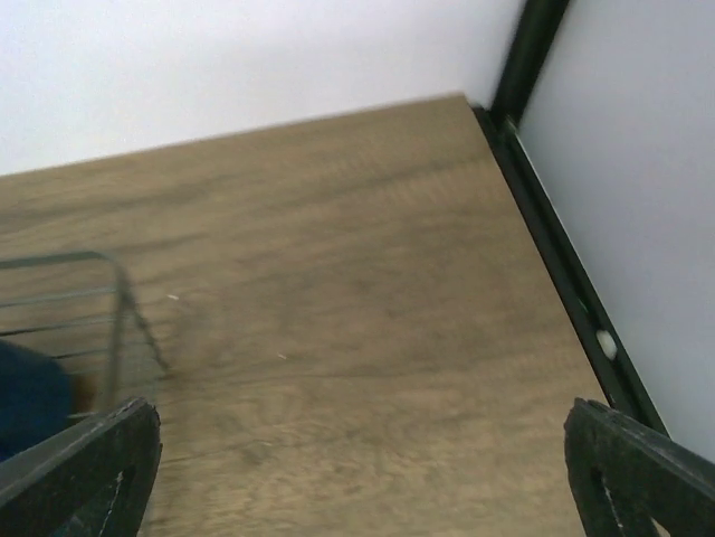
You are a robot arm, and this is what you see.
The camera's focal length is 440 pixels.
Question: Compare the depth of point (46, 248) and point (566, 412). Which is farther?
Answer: point (46, 248)

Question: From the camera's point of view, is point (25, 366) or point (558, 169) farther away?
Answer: point (558, 169)

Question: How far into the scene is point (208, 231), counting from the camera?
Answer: approx. 37.7 centimetres

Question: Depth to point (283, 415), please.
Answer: approx. 30.4 centimetres

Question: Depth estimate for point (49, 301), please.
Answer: approx. 35.1 centimetres

